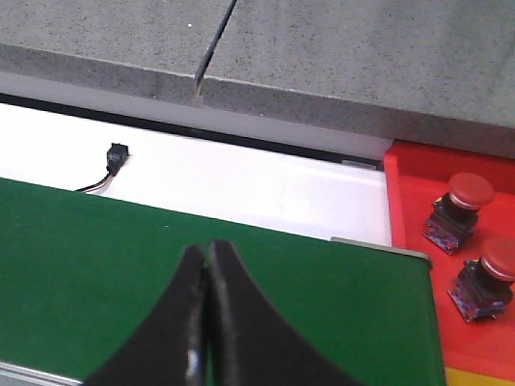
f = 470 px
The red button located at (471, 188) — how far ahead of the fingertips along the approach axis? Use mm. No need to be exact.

288 millimeters ahead.

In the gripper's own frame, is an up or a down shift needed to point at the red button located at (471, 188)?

Go down.

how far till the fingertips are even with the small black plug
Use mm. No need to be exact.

About 399 millimeters.

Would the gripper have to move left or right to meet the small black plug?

I'd say left.

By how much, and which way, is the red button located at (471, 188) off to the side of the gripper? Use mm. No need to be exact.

Roughly 231 millimeters to the right.

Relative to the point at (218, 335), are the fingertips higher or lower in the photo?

The fingertips are higher in the photo.

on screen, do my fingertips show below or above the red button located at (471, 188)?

In the picture, the fingertips are below the red button located at (471, 188).

